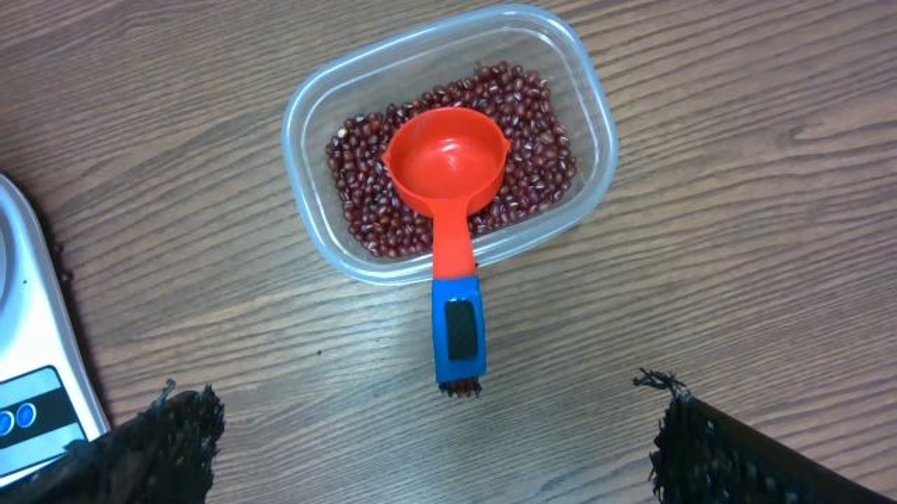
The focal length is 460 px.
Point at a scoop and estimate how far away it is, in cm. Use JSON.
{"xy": [443, 156], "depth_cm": 26.5}
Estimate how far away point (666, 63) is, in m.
0.30
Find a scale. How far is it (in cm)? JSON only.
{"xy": [51, 413], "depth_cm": 27.5}
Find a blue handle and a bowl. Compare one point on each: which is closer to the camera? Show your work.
Blue handle: at (459, 322), depth ≈ 19.9 cm
Bowl: at (519, 34), depth ≈ 23.4 cm
Comparison: 19.9 < 23.4
Closer: blue handle
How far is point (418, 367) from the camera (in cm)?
29.1
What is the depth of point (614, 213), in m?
0.29
